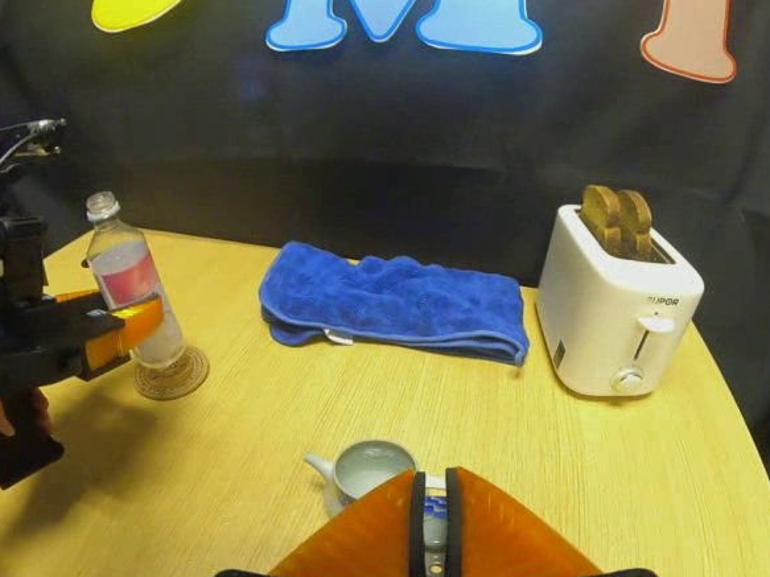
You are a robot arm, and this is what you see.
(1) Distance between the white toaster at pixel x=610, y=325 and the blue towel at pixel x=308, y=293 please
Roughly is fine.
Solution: About 346 millimetres apart.
